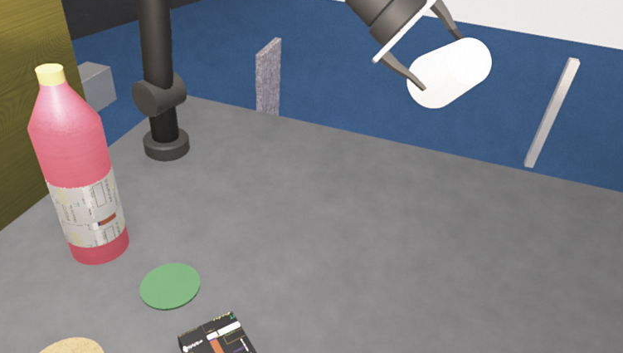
<question>Which sits in front relative to the camera, the cup at pixel (450, 71) or the box at pixel (217, 349)?</question>
<answer>cup</answer>
<question>Can you measure the box at pixel (217, 349) to the coaster at pixel (169, 286) in metres?</question>
<answer>0.150</answer>
<question>Tell me the distance between the camera and the coaster at pixel (169, 286). [metres]</question>
<answer>0.695</answer>
